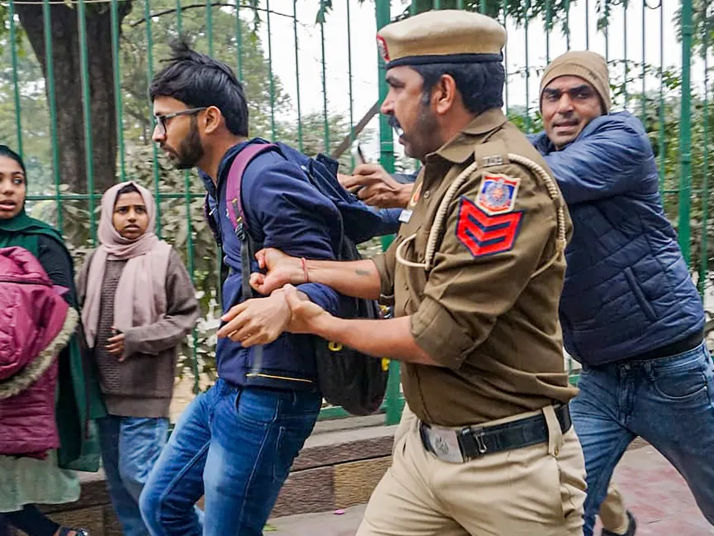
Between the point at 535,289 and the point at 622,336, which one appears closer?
the point at 535,289

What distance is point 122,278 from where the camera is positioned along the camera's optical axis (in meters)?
3.27

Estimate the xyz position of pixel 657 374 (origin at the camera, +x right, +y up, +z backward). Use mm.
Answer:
(934, -333, -2685)

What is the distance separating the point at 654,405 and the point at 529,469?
1.01m

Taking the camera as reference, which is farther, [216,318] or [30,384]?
[216,318]

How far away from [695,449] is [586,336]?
1.59 ft

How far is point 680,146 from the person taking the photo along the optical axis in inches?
199

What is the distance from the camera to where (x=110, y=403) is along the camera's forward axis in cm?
326

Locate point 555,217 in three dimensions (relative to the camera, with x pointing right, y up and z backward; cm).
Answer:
(41, 10, -178)

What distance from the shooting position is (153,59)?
3.78 metres

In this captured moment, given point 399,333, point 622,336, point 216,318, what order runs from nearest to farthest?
point 399,333 → point 622,336 → point 216,318

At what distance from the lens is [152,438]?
324cm

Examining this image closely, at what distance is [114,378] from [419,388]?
66.6 inches

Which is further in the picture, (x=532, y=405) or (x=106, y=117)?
(x=106, y=117)

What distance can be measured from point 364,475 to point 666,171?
266 cm

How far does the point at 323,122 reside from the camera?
408cm

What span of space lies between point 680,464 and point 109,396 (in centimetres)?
207

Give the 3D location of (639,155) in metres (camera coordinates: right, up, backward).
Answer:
(0.84, 0.34, -2.56)

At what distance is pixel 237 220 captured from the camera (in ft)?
7.43

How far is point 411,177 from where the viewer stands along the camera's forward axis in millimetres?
2784

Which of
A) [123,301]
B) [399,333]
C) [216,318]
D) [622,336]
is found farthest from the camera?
[216,318]

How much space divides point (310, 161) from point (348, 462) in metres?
2.12

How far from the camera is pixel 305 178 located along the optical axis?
2.29m
